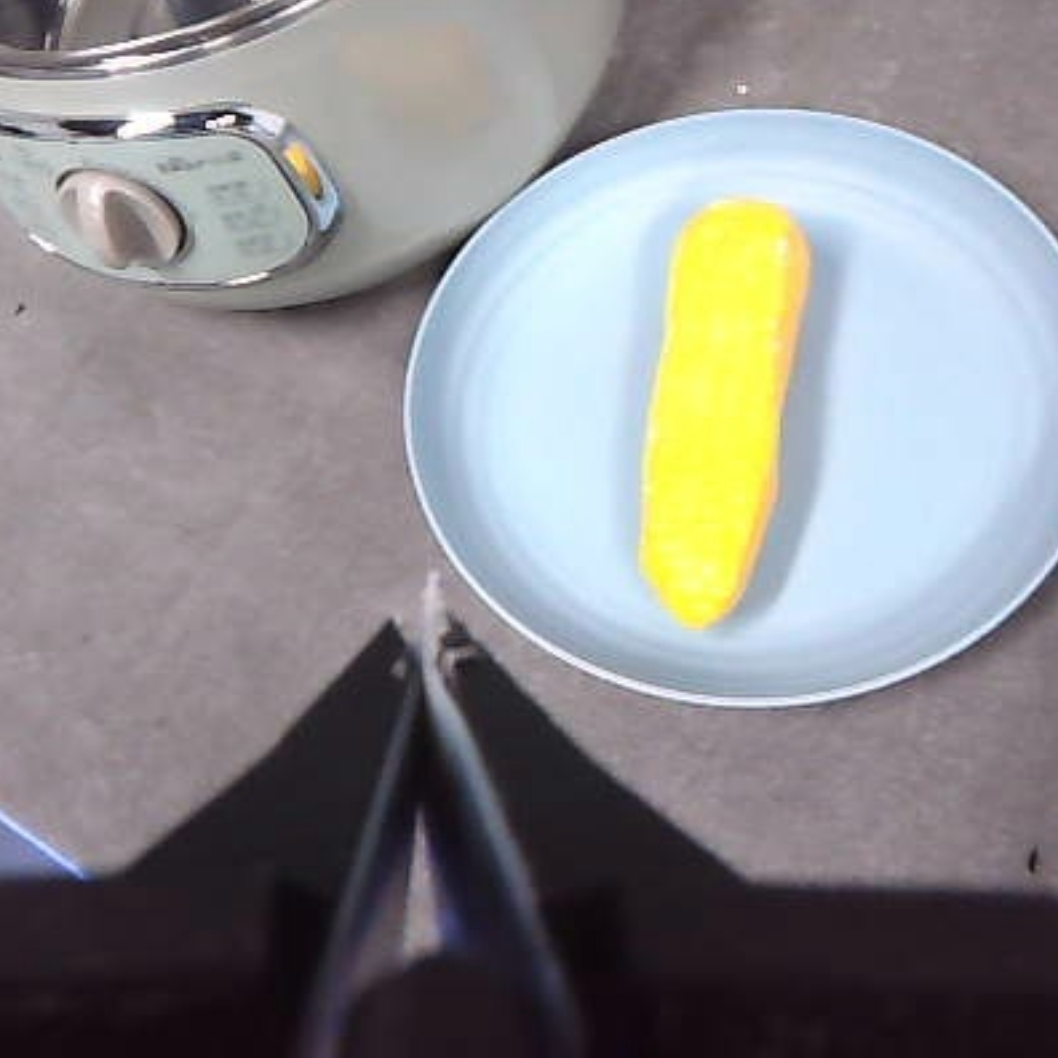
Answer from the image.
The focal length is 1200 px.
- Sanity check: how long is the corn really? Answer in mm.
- 131 millimeters.
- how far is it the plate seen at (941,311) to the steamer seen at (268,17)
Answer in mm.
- 219 millimeters.
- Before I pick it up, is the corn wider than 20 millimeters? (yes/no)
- Yes.
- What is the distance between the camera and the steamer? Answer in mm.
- 321 millimeters.
